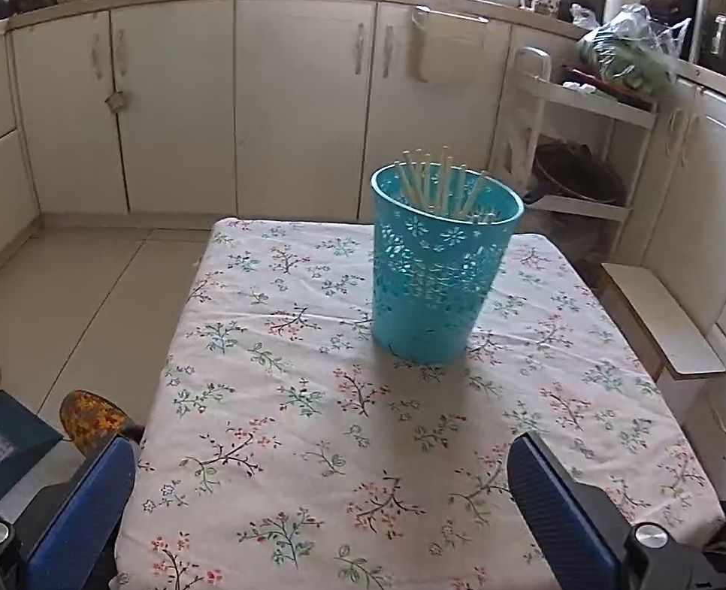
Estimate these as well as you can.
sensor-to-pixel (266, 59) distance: 110.9 cm
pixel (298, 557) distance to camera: 26.7 cm
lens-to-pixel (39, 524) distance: 6.5 cm
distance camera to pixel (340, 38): 108.8 cm
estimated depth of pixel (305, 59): 111.8 cm
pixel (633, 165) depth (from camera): 110.1 cm
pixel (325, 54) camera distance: 111.3 cm
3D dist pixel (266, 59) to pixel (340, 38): 20.6 cm
